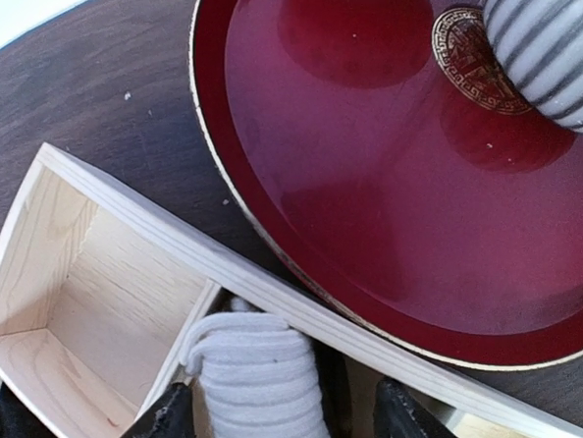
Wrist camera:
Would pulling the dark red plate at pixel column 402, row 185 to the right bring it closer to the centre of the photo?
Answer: No.
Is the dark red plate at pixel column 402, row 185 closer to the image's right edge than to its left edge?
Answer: Yes.
